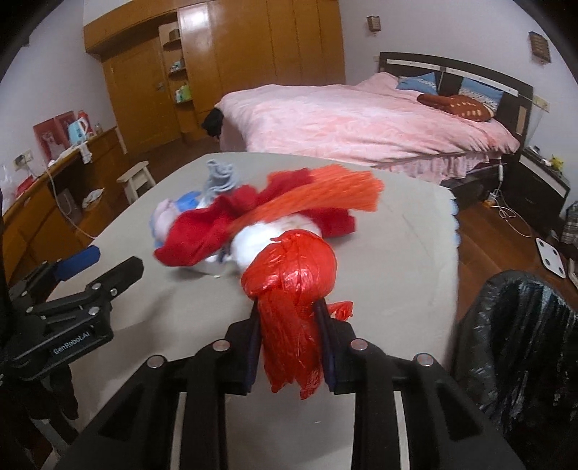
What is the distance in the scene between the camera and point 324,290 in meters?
0.11

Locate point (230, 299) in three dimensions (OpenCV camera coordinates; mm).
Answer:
(-56, 50, 203)

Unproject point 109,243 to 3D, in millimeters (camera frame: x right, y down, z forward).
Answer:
(-318, -6, 298)

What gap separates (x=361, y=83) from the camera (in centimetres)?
186.5

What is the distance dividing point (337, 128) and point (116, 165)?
2000mm

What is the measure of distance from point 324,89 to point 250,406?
1923 millimetres

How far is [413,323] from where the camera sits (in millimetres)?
163

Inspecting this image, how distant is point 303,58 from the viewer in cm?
235.0

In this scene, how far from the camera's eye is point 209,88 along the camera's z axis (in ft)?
7.31

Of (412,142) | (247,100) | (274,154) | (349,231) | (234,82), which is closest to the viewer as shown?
(349,231)

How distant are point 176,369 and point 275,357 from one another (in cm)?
4.3

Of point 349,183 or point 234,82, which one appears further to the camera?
point 234,82

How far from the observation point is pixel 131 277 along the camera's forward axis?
0.13m

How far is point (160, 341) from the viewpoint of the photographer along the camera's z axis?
0.17 m

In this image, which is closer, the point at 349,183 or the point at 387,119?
the point at 349,183

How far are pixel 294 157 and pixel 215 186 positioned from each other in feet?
0.89

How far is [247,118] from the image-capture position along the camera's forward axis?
66.5cm

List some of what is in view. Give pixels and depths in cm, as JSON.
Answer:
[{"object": "grey table", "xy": [390, 260], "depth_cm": 21.6}]
